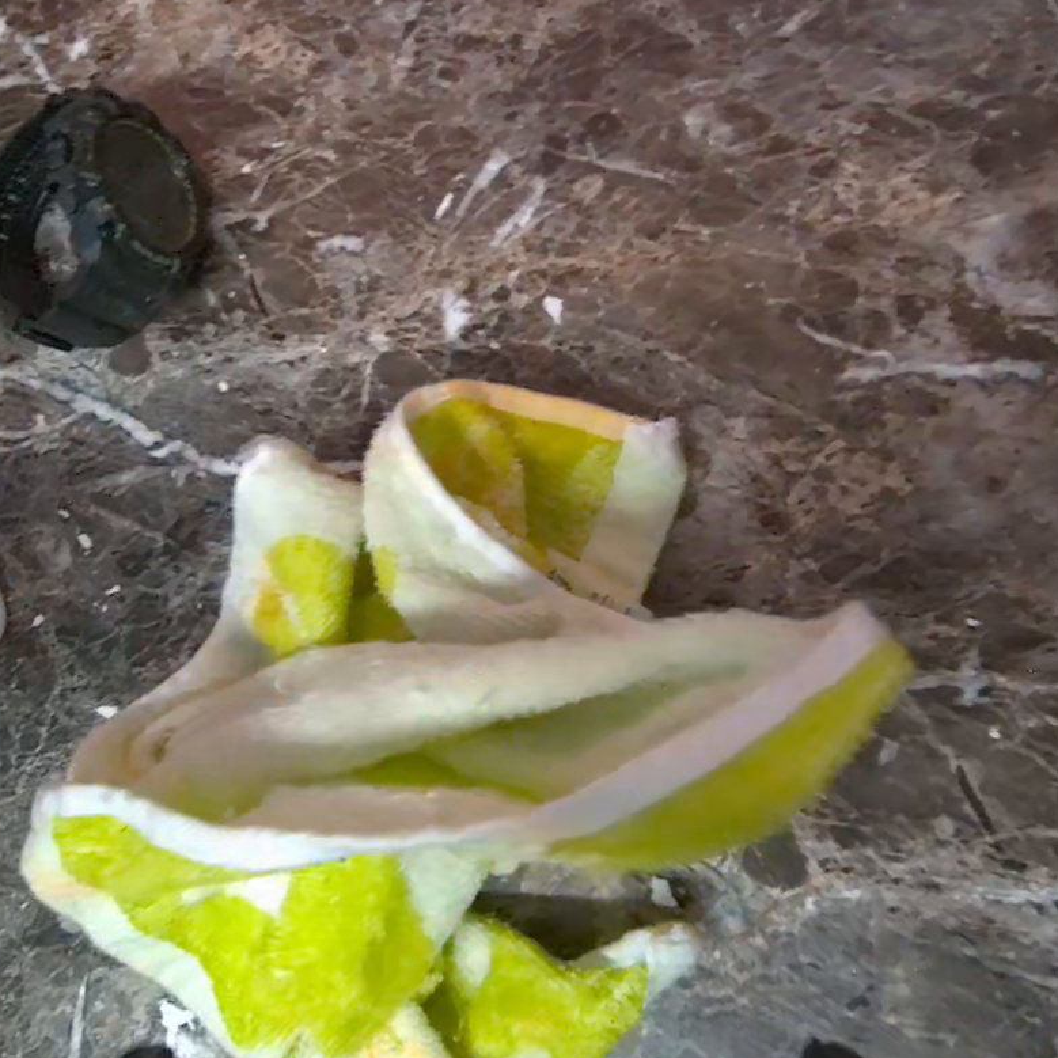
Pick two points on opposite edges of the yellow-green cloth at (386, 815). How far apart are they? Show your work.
True span ≈ 18.2 cm
Endpoints: (216, 1037), (676, 438)
Span in pixels = √((676 - 216)² + (1037 - 438)²) = 755 px
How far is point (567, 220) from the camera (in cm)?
27.4
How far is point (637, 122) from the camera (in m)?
0.273
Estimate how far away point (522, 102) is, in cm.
28.4
